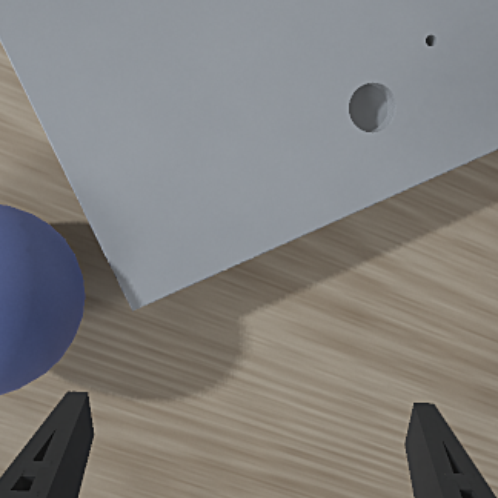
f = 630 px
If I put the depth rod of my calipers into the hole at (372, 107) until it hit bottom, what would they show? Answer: 1.0 cm
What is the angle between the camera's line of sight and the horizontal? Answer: 77°
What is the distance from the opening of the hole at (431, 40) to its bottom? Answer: 0.6 cm
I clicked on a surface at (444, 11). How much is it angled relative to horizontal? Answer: 0°
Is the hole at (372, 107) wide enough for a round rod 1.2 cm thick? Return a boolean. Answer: true
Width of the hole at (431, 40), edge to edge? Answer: 0.4 cm
